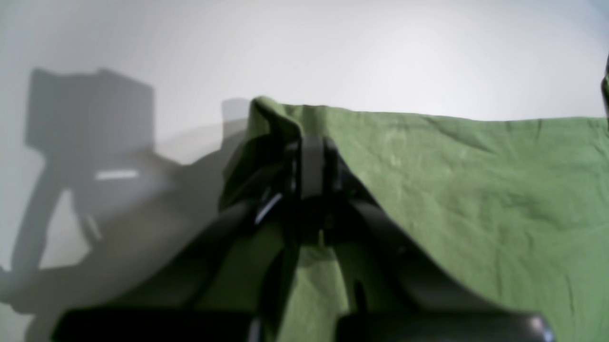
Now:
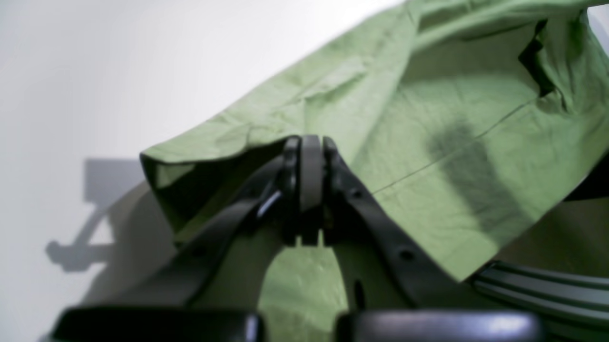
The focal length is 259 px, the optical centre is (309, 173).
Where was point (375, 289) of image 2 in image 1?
on the gripper
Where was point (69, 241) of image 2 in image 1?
out of view
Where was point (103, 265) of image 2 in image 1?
out of view
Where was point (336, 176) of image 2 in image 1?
on the gripper
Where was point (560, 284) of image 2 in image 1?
out of view
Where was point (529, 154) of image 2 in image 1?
out of view
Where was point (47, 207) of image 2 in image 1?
out of view
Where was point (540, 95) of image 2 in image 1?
out of view
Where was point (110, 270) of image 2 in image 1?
out of view
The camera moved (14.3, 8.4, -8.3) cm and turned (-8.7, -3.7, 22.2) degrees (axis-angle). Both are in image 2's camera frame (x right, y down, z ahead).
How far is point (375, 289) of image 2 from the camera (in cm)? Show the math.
In image 1: it moves with the camera, so can't triangulate
Depth ≈ 6.5 cm
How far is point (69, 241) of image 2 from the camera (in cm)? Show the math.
In image 1: out of view, so can't triangulate
Depth ≈ 19.1 cm
